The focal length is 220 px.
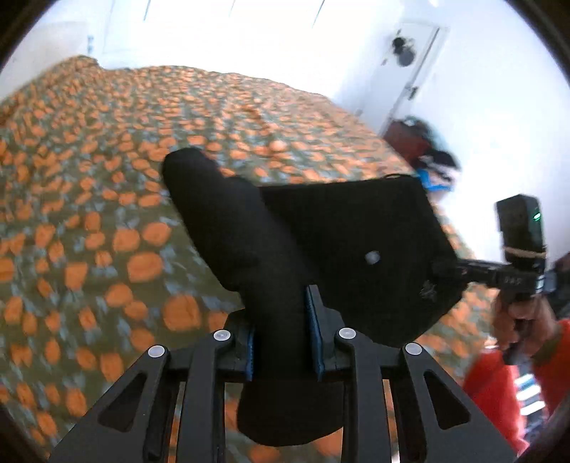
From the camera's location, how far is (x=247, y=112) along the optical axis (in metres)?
0.728

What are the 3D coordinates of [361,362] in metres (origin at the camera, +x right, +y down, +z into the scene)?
(0.027, 0.042, 0.061)

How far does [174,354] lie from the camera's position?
6.8cm

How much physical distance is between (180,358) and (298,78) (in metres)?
2.502

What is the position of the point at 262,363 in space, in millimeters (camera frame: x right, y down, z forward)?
(-8, 56, 84)

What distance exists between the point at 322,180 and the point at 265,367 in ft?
1.674

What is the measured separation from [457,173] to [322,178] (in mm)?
1693

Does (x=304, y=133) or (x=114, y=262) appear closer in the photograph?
(x=114, y=262)

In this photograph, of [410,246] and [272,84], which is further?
[272,84]

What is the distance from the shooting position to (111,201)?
0.313m

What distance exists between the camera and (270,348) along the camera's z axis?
86 millimetres

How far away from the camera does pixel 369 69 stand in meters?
2.017

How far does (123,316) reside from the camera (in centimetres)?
21.1

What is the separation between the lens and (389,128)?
169.7cm

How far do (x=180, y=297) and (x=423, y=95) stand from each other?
8.821ft

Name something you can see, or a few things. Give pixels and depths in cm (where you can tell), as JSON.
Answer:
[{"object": "white door", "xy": [406, 78], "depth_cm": 175.1}, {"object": "silver button", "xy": [372, 256]}, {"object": "black pants", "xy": [341, 249]}, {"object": "bed", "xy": [106, 177], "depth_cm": 34.2}]

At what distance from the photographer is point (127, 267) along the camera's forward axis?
0.844ft

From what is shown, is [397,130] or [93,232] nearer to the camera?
[93,232]
